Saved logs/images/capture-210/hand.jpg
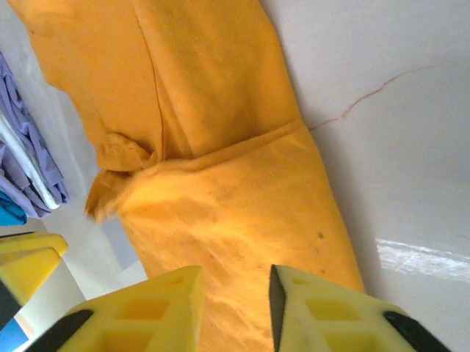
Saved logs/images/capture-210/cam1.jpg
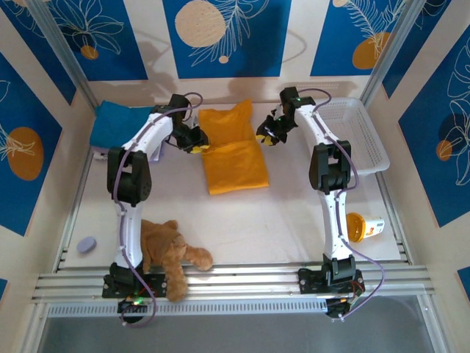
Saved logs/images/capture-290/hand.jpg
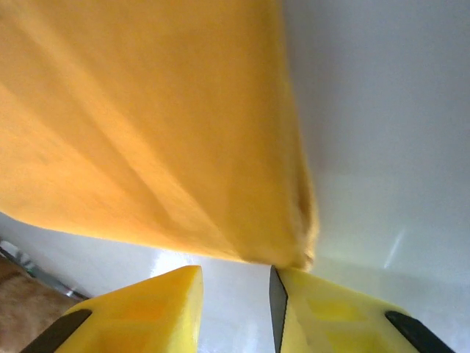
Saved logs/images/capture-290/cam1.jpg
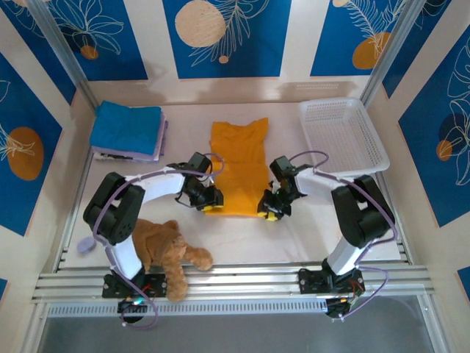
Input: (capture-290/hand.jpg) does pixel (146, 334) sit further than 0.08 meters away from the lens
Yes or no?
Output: No.
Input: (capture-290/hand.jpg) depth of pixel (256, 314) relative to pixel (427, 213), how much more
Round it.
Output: It's 0.07 meters deeper.
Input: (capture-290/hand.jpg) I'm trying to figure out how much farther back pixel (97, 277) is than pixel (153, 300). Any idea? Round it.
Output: About 0.15 meters.
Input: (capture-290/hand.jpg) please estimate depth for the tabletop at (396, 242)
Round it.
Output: That's 0.07 meters.
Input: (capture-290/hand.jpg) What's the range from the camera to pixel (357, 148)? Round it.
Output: The camera is 0.06 meters from pixel (357, 148).
